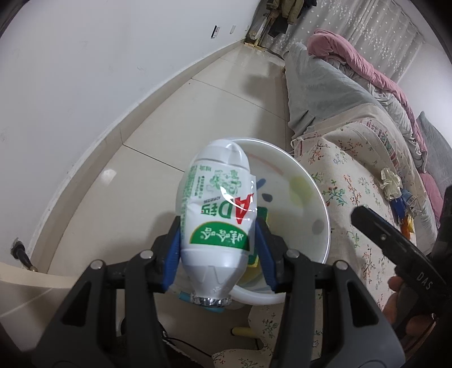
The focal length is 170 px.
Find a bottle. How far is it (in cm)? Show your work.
Position in the image: (216, 214)
Edges: (180, 223), (255, 221)
Size in the image = sqrt((255 - 180)**2 + (223 - 221)**2) = 75 px
Physical size ~ 4.9 cm
Distance from the camera = focal length * physical size / size in the image = 170 * 4.9 / 75 = 11.1 cm
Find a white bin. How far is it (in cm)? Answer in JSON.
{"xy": [316, 195], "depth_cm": 20.7}
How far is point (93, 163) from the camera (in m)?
0.380
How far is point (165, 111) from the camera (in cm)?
64.4
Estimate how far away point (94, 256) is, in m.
0.314
